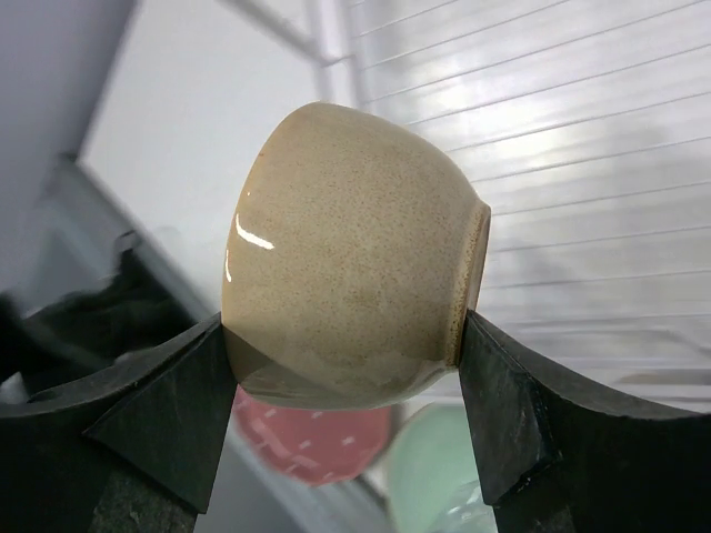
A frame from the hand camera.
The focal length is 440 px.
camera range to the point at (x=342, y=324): 11.3 cm.
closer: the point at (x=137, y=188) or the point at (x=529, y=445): The point at (x=529, y=445).
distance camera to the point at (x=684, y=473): 4.6 cm.
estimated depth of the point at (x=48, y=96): 55.6 cm.
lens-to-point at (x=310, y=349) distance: 11.5 cm.
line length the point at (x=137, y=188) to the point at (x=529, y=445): 59.3 cm.
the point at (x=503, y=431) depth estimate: 9.7 cm.
